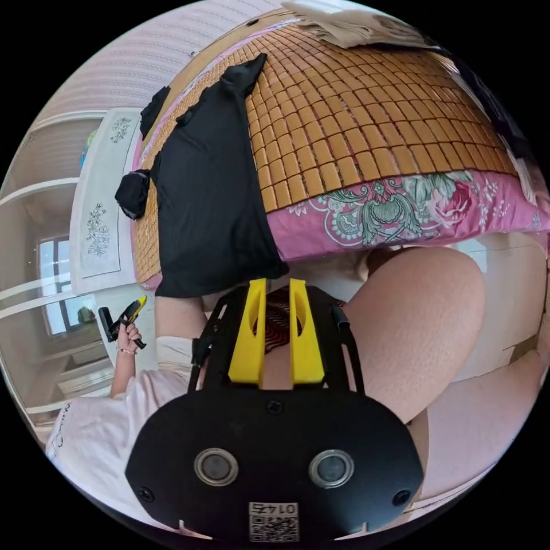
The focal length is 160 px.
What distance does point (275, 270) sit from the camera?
331 mm

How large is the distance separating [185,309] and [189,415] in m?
0.500

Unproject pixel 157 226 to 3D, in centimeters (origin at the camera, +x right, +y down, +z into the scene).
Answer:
(-47.0, -22.3, 53.4)

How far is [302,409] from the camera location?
43 mm

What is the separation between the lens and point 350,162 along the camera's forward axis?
0.169 meters

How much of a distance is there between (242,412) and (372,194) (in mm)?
248

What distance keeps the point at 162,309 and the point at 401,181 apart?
0.643 meters

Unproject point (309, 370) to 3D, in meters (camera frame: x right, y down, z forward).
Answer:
(0.015, 0.038, 0.062)

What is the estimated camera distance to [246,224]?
28.6cm

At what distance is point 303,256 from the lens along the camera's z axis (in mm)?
278

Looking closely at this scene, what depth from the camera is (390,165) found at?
0.463 feet

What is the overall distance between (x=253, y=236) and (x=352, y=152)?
0.709ft

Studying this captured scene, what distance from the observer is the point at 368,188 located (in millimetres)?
171

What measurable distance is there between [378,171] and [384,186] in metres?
0.022

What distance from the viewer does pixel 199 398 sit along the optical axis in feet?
0.148

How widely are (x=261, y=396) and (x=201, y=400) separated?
0.072 ft

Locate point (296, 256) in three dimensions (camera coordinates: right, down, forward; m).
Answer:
(0.042, -0.043, 0.286)

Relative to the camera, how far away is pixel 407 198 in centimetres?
14.7
